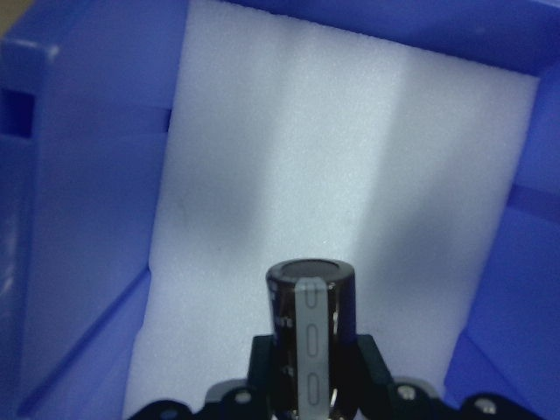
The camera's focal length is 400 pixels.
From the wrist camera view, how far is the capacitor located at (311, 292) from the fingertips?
1.6 inches.
